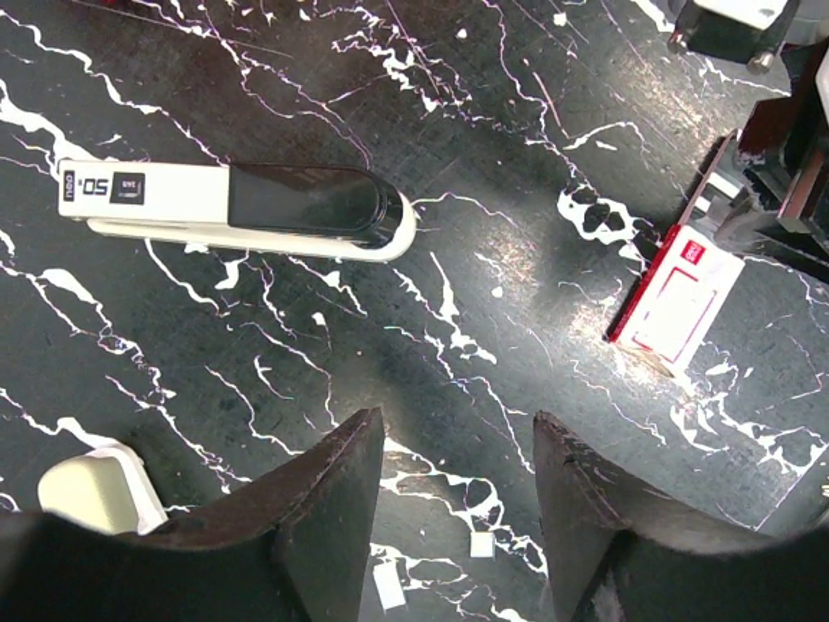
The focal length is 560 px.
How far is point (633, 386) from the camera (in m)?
0.296
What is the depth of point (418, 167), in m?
0.276
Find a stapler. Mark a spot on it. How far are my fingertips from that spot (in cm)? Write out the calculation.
Where the fingertips would meet: pixel (455, 423), depth: about 14.9 cm
Stapler: pixel (334, 212), depth: about 21.6 cm
Forward = object depth - fingertip depth = 21.6 - 14.9 = 6.7 cm
Right of the fingertips: about -4.7 cm
Down from the fingertips: about -7.3 cm
Straight-line distance = sqrt(forward^2 + right^2 + down^2) = sqrt(6.7^2 + (-4.7)^2 + (-7.3)^2) = 11.0 cm
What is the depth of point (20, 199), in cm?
26.5
